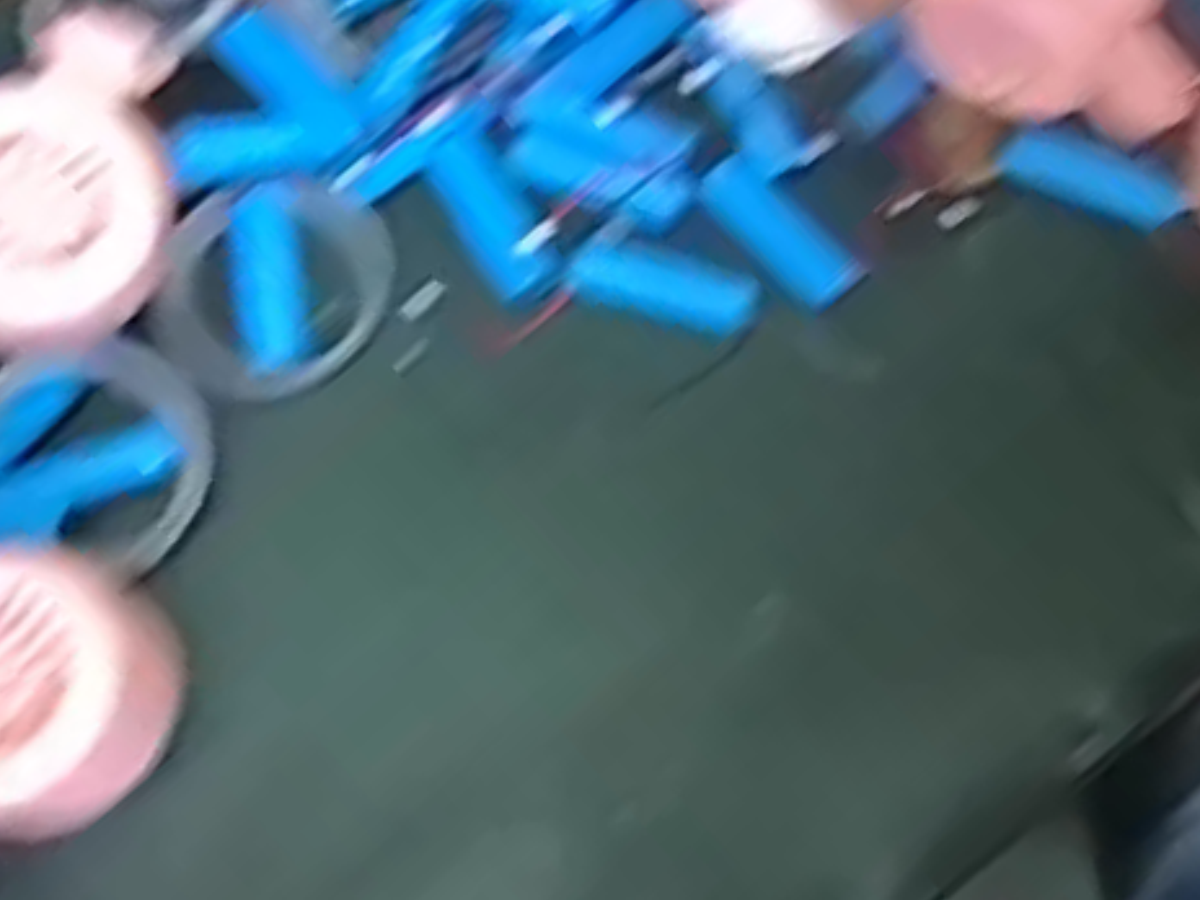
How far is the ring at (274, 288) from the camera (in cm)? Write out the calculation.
Endpoints: (158, 290), (394, 288)
Physical size ≈ 6.4 cm
Apparent size = √((394 - 158)² + (290 - 288)²) = 236 px
Focal length ≈ 1690 px
Depth = focal length × physical size / apparent size = 1690 × 6.4 / 236 = 45.8 cm
